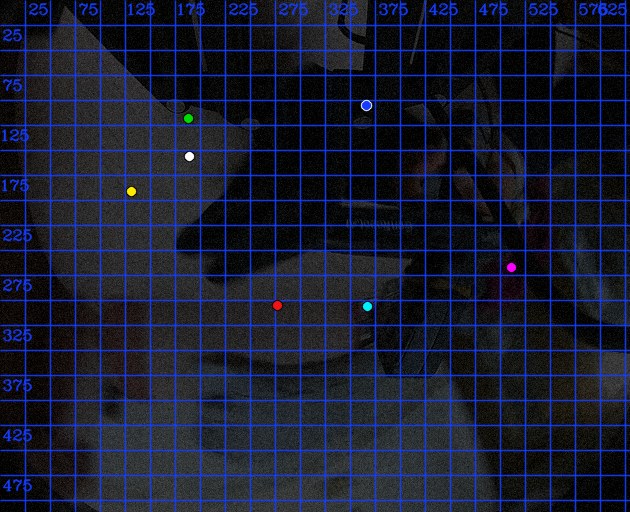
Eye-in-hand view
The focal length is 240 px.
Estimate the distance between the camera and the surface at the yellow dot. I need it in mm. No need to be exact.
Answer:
The surface at the yellow dot lies at roughly 247 mm from the camera.
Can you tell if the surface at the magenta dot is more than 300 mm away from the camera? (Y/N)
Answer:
Y.
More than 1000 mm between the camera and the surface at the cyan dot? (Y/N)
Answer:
N.
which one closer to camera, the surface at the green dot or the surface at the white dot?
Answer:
The nearer to the camera, of the surface at the green dot and the surface at the white dot, is the surface at the green dot.
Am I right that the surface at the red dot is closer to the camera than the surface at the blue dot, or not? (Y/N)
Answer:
N.
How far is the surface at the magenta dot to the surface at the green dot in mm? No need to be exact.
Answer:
Measured in 3D, the distance from the surface at the magenta dot to the surface at the green dot is 925 mm.
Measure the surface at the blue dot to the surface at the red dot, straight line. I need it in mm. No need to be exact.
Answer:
distance from the surface at the blue dot to the surface at the red dot is roughly 650 mm
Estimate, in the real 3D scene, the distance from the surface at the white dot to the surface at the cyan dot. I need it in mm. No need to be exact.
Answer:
The distance separating the surface at the white dot and the surface at the cyan dot is roughly 788 mm.
